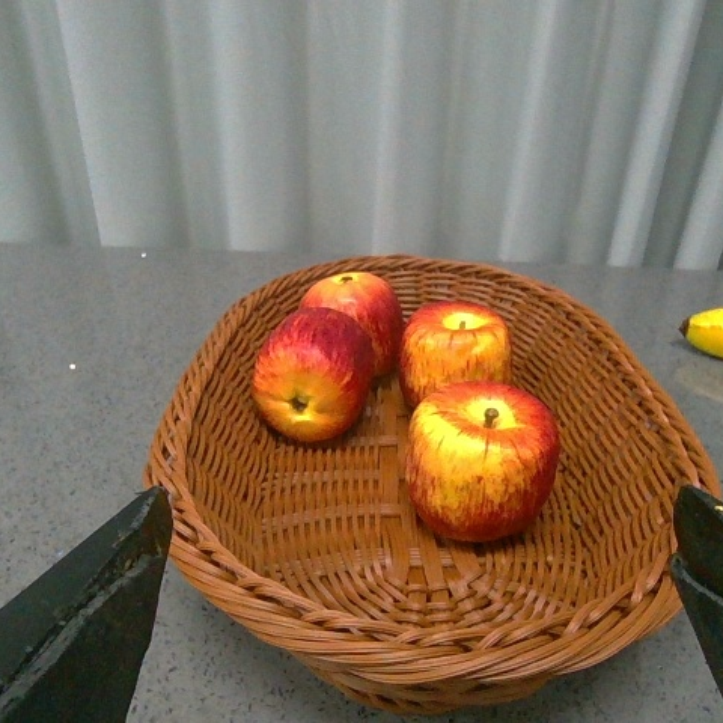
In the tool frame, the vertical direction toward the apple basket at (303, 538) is down.
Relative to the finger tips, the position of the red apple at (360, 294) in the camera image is higher.
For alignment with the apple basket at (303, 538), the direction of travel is left.
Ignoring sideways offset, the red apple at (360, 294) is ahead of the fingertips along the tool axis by 27 cm.
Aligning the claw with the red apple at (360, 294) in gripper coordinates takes 1 cm left and 8 cm down.
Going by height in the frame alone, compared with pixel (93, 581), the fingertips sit higher.
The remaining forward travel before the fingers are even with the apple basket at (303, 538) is 13 cm.
